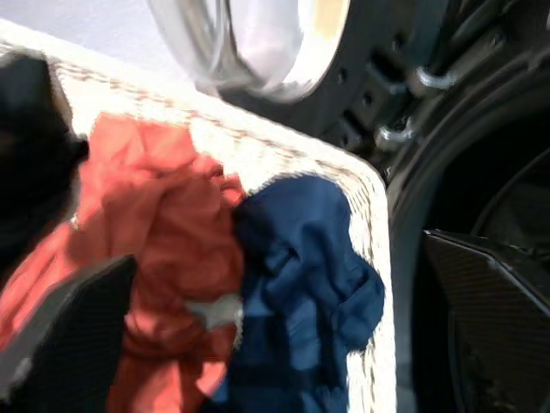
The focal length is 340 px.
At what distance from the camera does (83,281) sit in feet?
0.246

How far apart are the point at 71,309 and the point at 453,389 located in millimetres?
345

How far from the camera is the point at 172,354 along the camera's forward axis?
0.853ft

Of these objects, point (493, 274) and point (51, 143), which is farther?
point (51, 143)

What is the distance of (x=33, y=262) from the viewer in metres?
0.237

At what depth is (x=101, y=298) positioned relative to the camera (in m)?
0.078

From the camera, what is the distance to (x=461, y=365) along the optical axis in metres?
0.304

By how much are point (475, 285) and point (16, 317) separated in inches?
10.67

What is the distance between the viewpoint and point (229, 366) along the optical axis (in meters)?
0.269

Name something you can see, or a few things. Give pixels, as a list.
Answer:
- navy garment (301, 293)

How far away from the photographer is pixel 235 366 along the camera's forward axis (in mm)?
269

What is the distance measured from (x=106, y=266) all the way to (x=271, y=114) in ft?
1.134

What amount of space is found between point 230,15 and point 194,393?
335 mm

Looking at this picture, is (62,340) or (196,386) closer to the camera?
(62,340)

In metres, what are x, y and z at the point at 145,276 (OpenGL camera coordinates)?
(-0.095, -0.053, -0.249)

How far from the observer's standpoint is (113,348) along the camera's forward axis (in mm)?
82

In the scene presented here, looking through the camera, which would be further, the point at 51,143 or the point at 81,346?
the point at 51,143

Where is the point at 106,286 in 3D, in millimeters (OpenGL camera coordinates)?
(-40, -19, -81)
